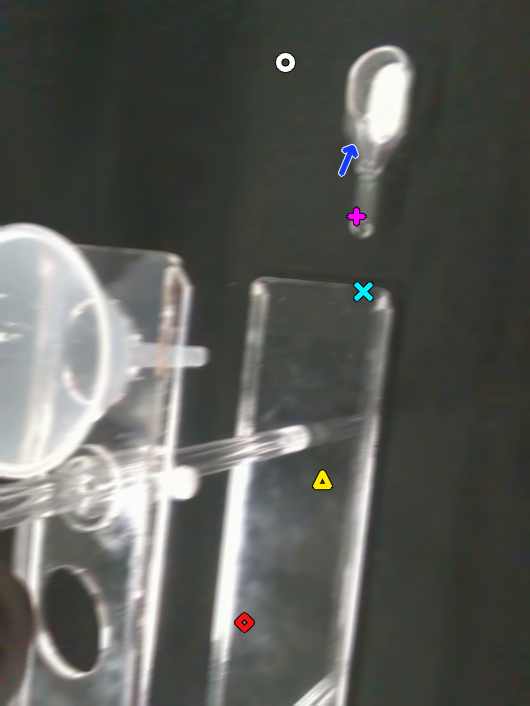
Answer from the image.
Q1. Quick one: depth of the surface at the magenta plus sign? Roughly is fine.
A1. Close to 409 mm.

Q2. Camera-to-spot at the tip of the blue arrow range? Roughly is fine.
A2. 402 mm.

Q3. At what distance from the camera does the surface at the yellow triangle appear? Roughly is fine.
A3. 422 mm or so.

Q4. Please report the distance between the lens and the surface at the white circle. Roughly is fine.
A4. Close to 438 mm.

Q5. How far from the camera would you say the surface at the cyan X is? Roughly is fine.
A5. The surface at the cyan X sits about 406 mm away.

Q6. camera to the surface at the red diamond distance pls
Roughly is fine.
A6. Depth: 455 mm.

